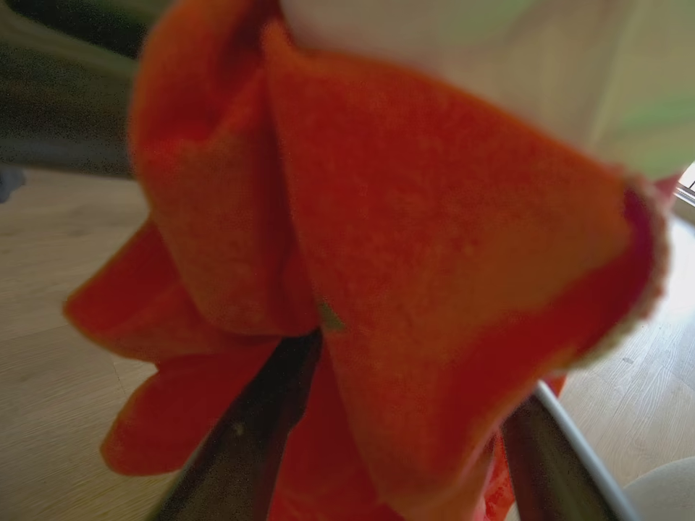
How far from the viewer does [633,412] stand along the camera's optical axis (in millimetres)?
777

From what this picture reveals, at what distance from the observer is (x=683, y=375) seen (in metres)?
0.928

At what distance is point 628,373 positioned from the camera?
0.878 meters

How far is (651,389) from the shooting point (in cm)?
84.9

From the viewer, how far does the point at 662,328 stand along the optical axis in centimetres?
109.3

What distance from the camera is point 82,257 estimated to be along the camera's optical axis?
26.19 inches

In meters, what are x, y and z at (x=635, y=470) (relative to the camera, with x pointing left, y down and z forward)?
(-0.592, 0.438, 0.657)

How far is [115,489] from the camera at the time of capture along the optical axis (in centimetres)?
45.2

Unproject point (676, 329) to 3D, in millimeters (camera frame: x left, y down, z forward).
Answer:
(-1159, 246, 1111)

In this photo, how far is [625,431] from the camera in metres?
0.728

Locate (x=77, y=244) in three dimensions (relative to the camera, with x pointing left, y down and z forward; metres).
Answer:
(0.479, -0.029, 0.682)

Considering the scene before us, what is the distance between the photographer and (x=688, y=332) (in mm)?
1118

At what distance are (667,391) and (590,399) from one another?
31.6 centimetres
